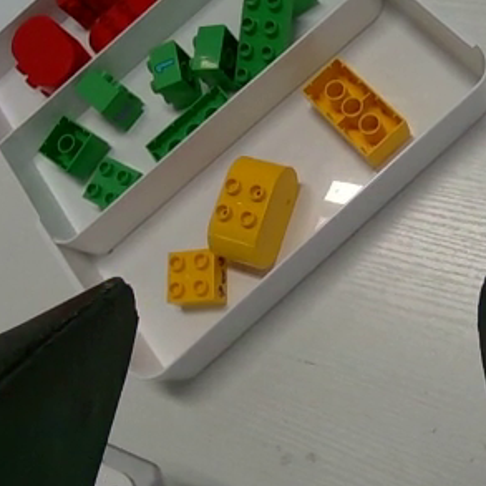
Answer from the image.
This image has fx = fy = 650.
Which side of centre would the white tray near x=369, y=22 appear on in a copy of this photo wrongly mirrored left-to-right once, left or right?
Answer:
Left.
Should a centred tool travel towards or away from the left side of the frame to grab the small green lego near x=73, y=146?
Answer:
Towards.
